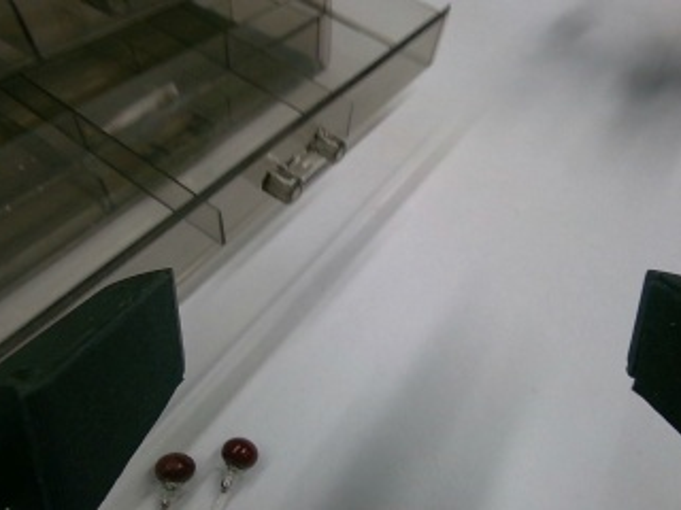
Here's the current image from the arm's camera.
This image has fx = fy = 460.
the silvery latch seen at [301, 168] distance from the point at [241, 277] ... 0.058 m.
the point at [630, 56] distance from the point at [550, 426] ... 0.298 m.
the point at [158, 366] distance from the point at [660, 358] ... 0.087 m.
